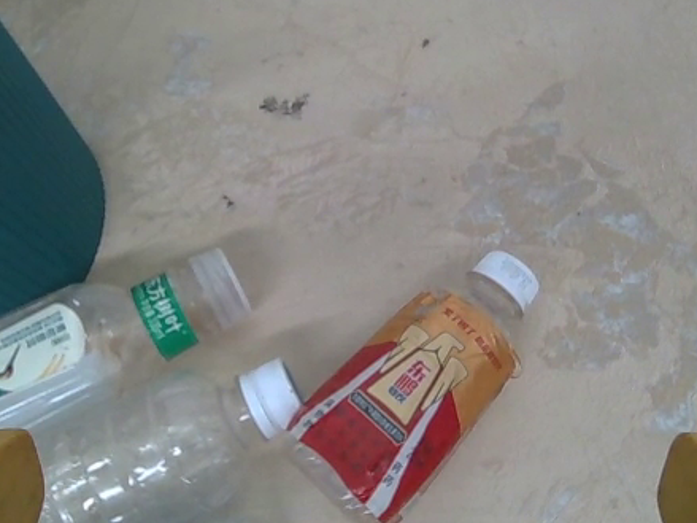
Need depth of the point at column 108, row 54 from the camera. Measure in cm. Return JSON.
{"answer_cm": 43.1}
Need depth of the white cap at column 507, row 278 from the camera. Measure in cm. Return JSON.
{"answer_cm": 28.3}
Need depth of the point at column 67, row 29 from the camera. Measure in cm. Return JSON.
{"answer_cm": 44.6}
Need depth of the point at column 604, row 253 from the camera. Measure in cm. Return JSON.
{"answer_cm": 32.8}
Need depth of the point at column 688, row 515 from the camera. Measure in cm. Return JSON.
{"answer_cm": 8.9}
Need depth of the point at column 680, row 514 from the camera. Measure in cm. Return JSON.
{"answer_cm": 9.1}
